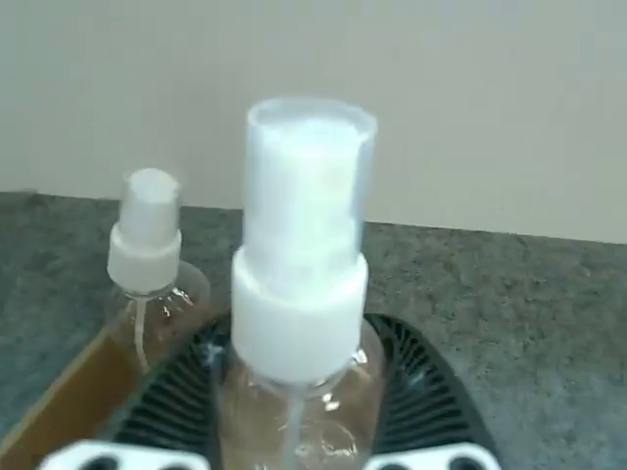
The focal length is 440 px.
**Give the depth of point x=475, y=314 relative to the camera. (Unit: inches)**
10.6 inches

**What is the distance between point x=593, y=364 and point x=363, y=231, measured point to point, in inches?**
6.3 inches

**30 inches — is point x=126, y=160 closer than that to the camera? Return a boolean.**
true

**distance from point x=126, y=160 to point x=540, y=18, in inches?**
10.5 inches

